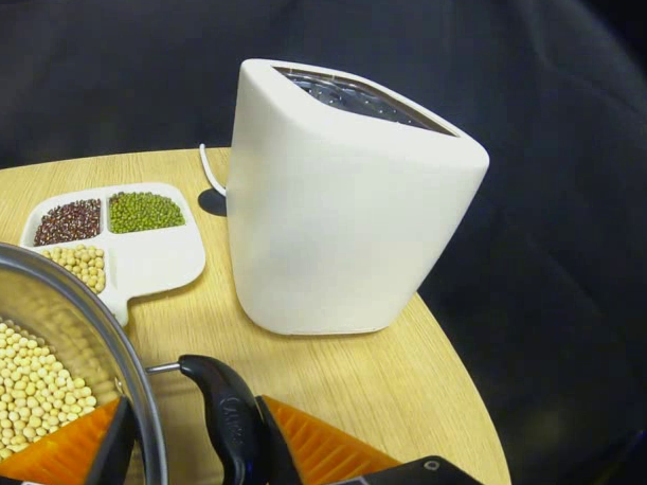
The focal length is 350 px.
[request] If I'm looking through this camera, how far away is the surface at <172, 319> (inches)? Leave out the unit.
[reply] 8.7
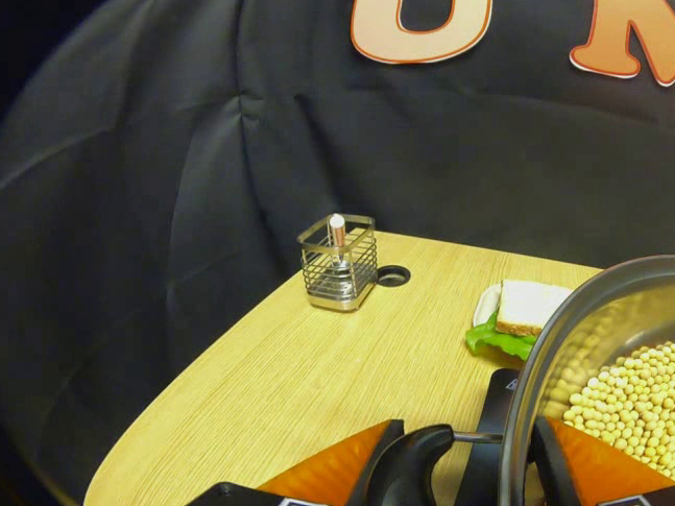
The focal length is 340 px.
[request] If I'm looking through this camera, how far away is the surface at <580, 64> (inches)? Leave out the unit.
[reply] 12.4
